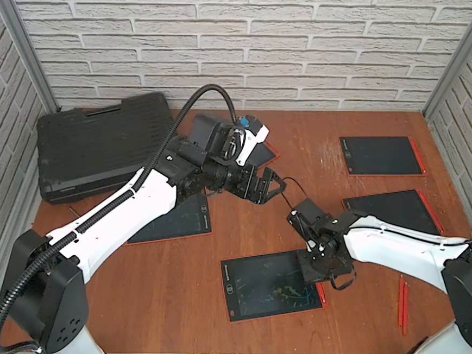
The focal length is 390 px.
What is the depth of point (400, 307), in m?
0.86
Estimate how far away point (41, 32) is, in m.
1.06
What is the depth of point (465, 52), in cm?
106.1
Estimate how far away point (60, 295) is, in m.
0.43
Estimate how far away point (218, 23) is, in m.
1.04
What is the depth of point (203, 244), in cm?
95.2
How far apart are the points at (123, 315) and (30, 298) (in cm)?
42.0
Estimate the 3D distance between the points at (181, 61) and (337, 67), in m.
0.45
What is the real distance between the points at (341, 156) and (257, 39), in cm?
40.5
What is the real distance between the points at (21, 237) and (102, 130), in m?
0.71
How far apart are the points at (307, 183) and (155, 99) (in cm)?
49.7
